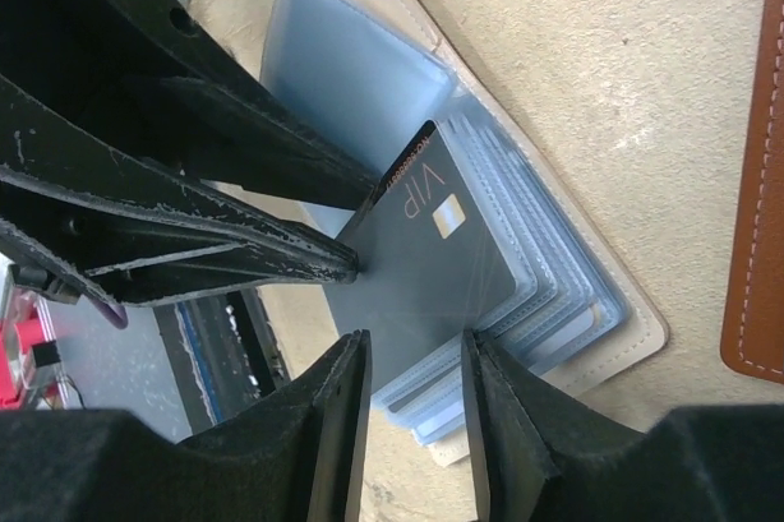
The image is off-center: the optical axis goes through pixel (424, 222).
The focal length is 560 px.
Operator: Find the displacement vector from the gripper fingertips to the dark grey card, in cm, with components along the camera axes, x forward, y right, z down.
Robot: [1.0, 0.6, -2.0]
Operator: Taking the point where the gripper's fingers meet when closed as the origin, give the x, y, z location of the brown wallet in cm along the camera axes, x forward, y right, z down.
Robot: [-4.3, 6.8, -4.9]
